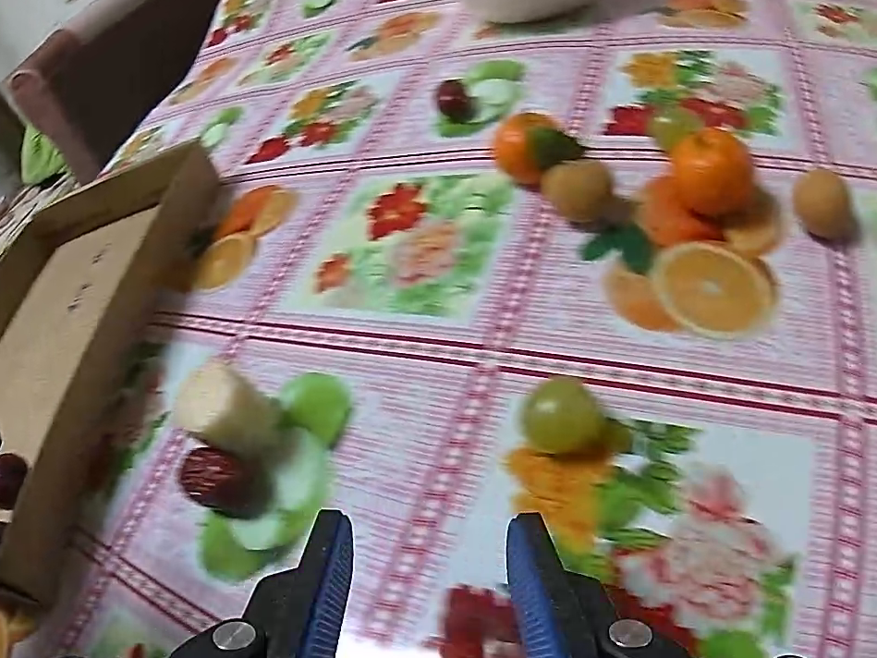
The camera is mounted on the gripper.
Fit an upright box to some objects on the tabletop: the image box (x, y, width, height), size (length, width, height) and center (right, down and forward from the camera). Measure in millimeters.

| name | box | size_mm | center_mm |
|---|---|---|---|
| green grape | [520, 377, 87, 78] | [23, 18, 17] | [37, 27, 162] |

